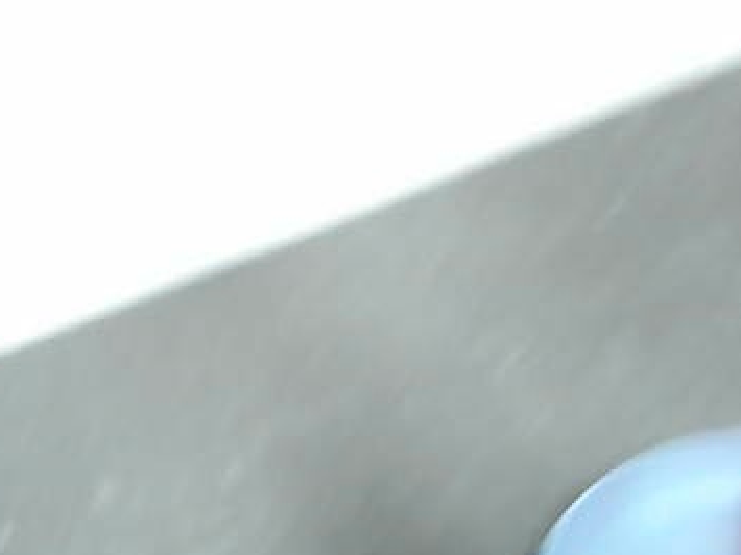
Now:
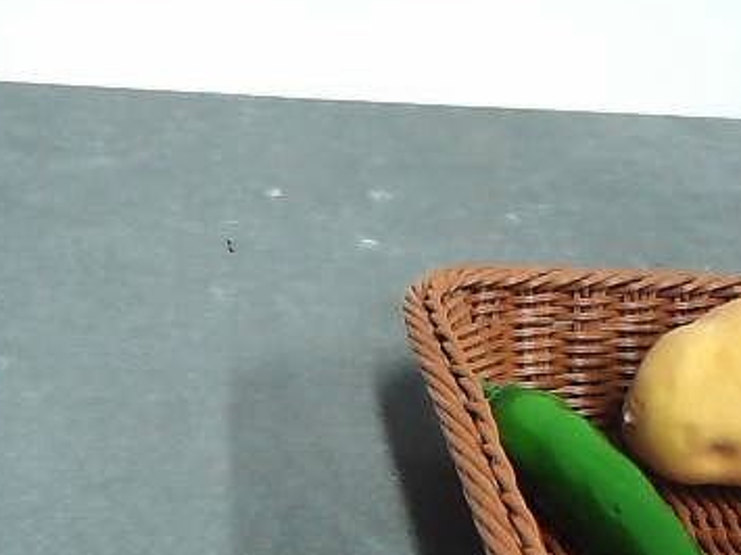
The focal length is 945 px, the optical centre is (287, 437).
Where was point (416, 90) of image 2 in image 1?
[134, 301]
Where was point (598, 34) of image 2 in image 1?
[279, 188]
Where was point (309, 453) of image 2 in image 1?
out of view
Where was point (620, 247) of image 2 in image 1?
[333, 498]
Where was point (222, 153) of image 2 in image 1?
out of view
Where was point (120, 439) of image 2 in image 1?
out of view
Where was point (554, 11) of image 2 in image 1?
[227, 188]
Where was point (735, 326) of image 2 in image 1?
out of view
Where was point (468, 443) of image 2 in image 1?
out of view
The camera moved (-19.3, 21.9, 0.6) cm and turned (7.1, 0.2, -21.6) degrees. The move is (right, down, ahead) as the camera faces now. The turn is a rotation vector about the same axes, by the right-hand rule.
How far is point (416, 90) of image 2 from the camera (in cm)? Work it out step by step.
Same point in image 1: (134, 301)
Lens distortion: small
With the camera's turn undone = (134, 301) rotated by (-7.1, -0.2, 21.6) degrees = (171, 370)
Disparity in y = 370 - 90 = 280 px
Pixels from centre = 370 - 437 = -67 px
Depth = (focal length · move down - pixels from centre · move ahead) / disparity = (945 · 21.9 - (-67) · 0.6) / 280 = (20695.5 - (-40.2)) / 280 = 20735.7 / 280 = 74.1 cm
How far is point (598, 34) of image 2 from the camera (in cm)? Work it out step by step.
Same point in image 1: (279, 188)
Lens distortion: small
With the camera's turn undone = (279, 188) rotated by (-7.1, -0.2, 21.6) degrees = (345, 321)
Disparity in y = 321 - 34 = 287 px
Pixels from centre = 321 - 437 = -116 px
Depth = (focal length · move down - pixels from centre · move ahead) / disparity = (945 · 21.9 - (-116) · 0.6) / 287 = (20695.5 - (-69.6)) / 287 = 20765.1 / 287 = 72.4 cm
